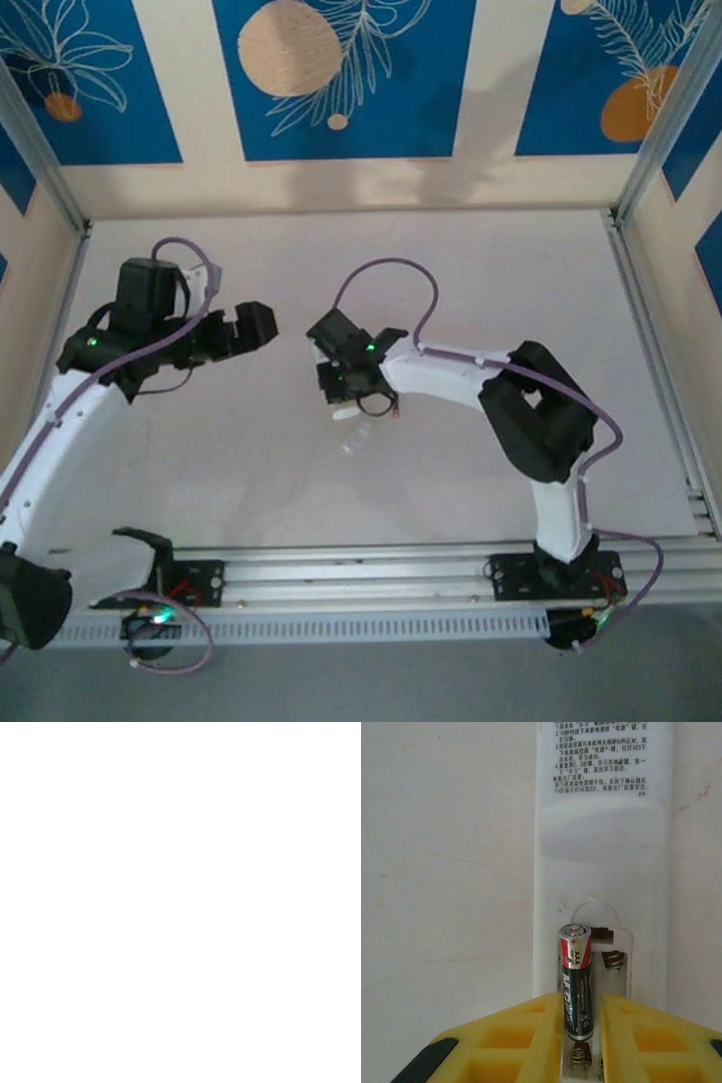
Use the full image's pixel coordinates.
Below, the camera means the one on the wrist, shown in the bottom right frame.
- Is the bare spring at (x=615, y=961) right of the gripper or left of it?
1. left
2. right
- 2
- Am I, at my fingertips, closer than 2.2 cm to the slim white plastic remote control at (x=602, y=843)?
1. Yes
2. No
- 2
